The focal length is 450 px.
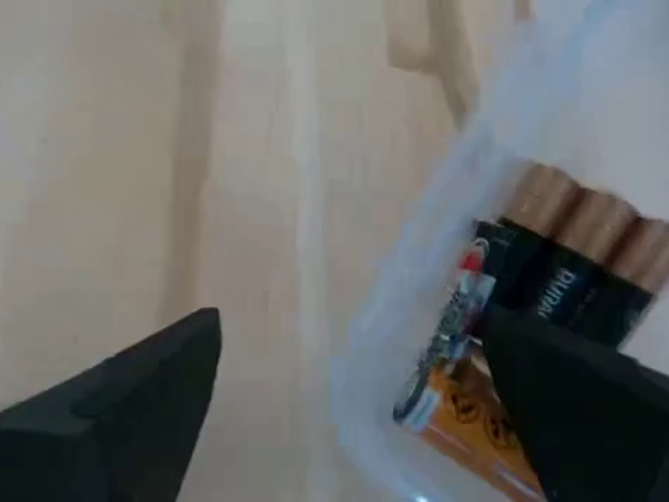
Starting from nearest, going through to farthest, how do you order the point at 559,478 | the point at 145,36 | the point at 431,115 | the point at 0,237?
the point at 559,478
the point at 0,237
the point at 145,36
the point at 431,115

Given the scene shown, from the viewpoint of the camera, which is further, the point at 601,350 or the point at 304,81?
the point at 304,81

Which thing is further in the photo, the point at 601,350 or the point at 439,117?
the point at 439,117

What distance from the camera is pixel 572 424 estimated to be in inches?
3.05

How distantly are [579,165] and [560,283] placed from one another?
0.125 metres

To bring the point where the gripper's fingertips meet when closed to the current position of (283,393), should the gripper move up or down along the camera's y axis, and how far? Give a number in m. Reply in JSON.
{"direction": "down", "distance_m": 0.026}

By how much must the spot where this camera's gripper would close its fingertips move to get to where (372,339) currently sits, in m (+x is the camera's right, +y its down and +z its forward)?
(0.008, 0.012, 0.046)

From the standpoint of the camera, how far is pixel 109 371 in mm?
67

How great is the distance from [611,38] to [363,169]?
0.598 feet

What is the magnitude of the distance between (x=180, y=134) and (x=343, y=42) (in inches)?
3.36

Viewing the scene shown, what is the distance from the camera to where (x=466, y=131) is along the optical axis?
7.90 inches

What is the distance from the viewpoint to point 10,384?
0.118 m

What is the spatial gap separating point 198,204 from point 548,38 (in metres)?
0.203

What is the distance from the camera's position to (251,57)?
17.8cm

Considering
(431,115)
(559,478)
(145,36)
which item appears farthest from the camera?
(431,115)

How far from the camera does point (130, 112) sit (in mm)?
154

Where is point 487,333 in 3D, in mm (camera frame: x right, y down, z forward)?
(34, 19, 104)

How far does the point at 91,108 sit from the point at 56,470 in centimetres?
13.9

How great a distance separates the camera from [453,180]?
0.190m

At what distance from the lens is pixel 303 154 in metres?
0.171

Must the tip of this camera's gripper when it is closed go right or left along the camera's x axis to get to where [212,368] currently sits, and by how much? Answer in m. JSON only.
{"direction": "left", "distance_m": 0.031}

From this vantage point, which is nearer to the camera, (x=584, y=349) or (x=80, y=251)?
(x=584, y=349)

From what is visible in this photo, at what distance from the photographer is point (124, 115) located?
15.3 centimetres

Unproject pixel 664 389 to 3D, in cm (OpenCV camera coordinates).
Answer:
(4.8, 2.0, 6.8)

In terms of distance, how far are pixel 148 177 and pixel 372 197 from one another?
0.267ft

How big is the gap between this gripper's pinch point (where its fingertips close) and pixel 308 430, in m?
0.049

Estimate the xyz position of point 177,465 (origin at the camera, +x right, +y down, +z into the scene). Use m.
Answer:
(-0.028, 0.038, 0.079)
